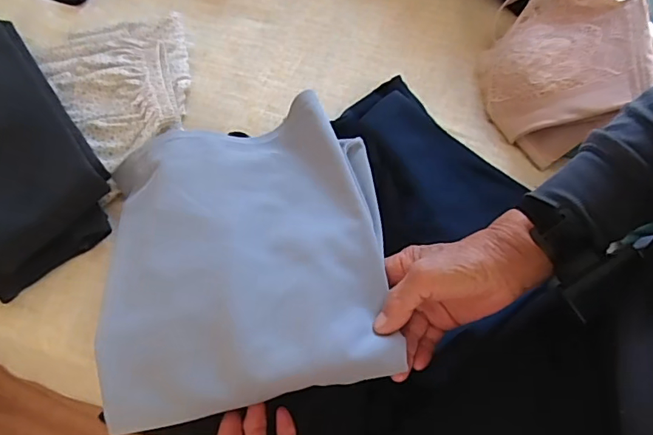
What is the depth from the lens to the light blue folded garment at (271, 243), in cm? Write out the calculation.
Edges: (99, 310), (384, 245)
Real span parallel to the image plane ~ 27.0 cm
Apparent span = sqrt((384 - 99)**2 + (310 - 245)**2) = 292 px
Focal length ~ 490 px
Distance = focal length * real span / apparent span = 490 * 27.0 / 292 = 45.3 cm
